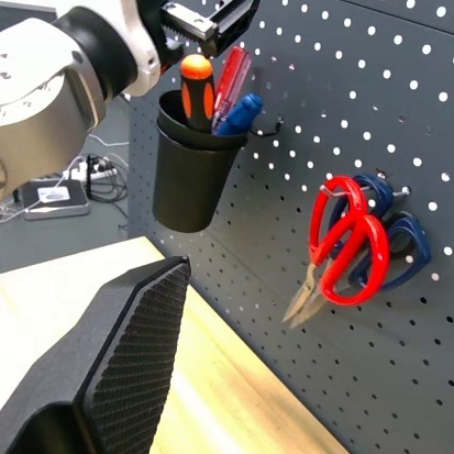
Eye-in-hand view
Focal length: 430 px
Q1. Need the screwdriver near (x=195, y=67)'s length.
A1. 2.5 in.

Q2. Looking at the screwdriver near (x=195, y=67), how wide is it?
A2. 1.0 in.

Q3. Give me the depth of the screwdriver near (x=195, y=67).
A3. 12.7 in.

